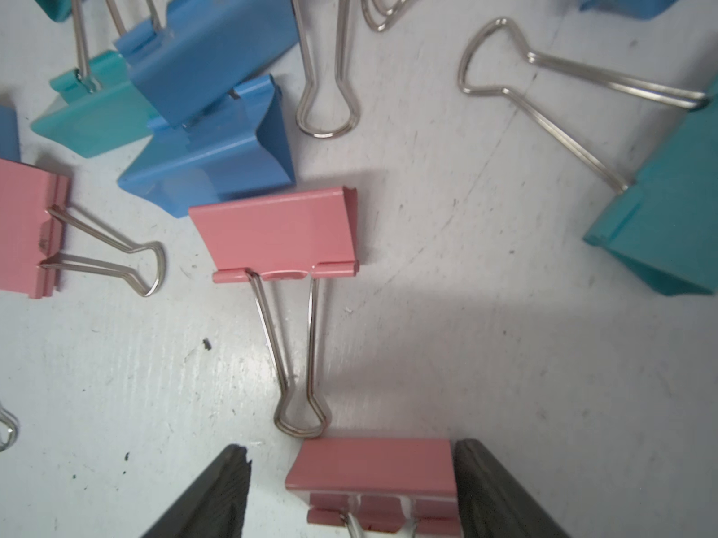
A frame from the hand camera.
Trimming one side off the image so that the pink binder clip at pixel (20, 217) is cut out, which side goes, the left or right?
left
Does the blue clip at pixel (221, 159) come before or after the image centre in a left-to-right scan?
before
If I pad the canvas so the blue clip at pixel (221, 159) ends up centred, which side needs no padding, left or right?
right
